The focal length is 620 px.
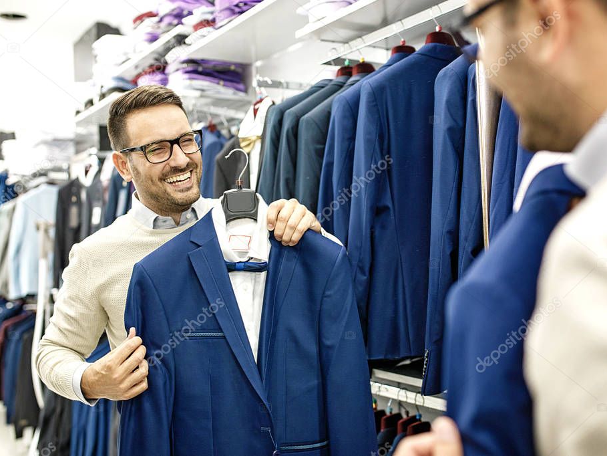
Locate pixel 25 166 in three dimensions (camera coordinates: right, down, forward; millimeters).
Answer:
(-2532, -556, 5650)

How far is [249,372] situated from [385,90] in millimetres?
1078

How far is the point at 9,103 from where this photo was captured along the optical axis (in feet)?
25.0

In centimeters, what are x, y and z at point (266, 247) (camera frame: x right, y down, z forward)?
(-9, 5, 158)

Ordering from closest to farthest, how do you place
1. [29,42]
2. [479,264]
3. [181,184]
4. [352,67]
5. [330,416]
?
[479,264]
[330,416]
[181,184]
[352,67]
[29,42]

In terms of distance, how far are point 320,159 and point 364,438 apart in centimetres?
116

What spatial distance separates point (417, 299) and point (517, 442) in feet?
5.10

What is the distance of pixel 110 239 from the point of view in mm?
1831

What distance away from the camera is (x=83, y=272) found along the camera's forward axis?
177 centimetres

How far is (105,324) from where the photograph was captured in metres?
1.83

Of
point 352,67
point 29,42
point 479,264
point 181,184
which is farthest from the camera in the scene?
point 29,42

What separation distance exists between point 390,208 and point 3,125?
893 cm

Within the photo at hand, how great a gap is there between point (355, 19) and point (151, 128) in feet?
3.04

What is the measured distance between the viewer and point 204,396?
1.45 metres

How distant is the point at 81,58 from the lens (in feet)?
18.8

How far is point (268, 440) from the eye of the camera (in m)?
1.43

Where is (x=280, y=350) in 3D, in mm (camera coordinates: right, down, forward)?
(-57, 297, 1497)

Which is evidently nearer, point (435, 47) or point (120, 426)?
point (120, 426)

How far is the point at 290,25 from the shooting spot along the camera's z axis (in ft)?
9.32

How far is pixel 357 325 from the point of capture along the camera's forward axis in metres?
1.54

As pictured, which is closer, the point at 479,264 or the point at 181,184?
the point at 479,264

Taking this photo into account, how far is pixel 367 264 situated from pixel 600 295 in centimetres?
159

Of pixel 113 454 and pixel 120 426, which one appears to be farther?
pixel 113 454
